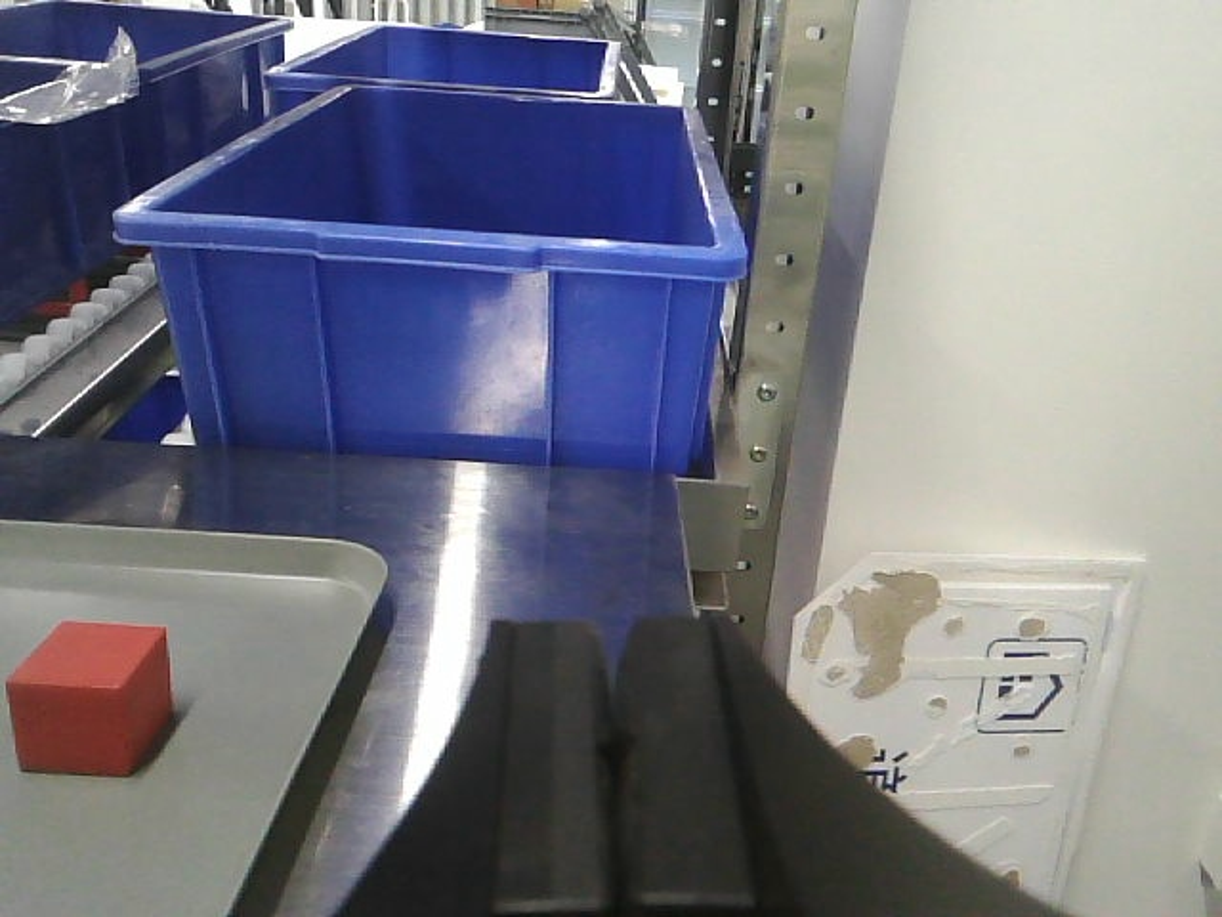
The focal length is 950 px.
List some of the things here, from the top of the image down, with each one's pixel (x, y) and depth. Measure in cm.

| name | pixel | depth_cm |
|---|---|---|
| blue plastic bin | [400, 56] | 112.8 |
| blue plastic bin | [201, 73] | 96.5 |
| perforated metal post | [831, 86] | 64.5 |
| clear plastic bag | [84, 88] | 70.6 |
| blue plastic bin | [62, 186] | 77.7 |
| blue plastic bin | [365, 270] | 53.1 |
| gray tray | [264, 631] | 39.3 |
| white panel | [974, 694] | 87.8 |
| red cube | [92, 698] | 29.7 |

